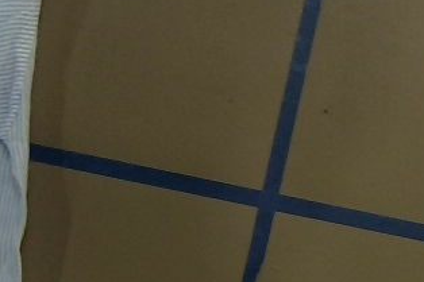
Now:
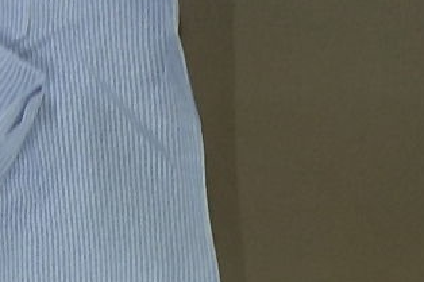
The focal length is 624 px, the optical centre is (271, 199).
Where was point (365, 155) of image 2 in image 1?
out of view
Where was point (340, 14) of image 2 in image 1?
[150, 254]
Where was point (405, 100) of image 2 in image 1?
out of view
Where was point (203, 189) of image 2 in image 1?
out of view
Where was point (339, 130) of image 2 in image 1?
out of view
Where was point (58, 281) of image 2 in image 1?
out of view
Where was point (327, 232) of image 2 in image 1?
out of view
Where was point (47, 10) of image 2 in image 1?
out of view
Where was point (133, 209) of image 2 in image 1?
out of view
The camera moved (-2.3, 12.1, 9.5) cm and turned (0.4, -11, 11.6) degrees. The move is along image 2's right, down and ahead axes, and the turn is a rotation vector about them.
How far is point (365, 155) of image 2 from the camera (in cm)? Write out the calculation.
In image 1: out of view, so can't triangulate
Depth by eye ≈ 26.7 cm
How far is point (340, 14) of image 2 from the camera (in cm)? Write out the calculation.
In image 1: (150, 254)
Lens distortion: small
Corrected for the turn = (150, 254) rotated by (-0.4, 11, -11.6) degrees = (284, 268)
Parallax in y = 268 - 14 = 254 px
Pixels from centre = 268 - 199 = 69 px
Depth = (focal length × move down - pixels from centre × move ahead) / parallax = (624 × 12.1 - 69 × 9.5) / 254 = (7550.4 - 655.5) / 254 = 6894.9 / 254 = 27.1 cm
